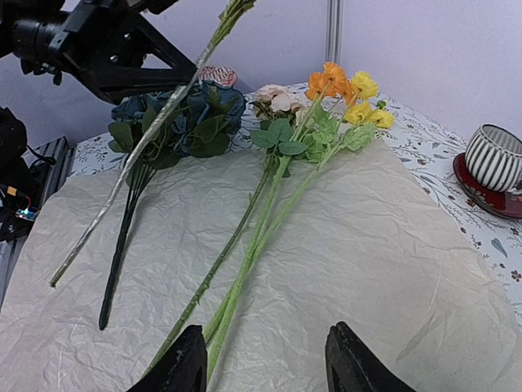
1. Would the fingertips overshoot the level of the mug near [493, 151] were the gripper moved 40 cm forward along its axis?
Yes
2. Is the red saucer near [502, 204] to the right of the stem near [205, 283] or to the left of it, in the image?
Right
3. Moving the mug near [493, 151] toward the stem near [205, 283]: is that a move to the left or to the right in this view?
Left
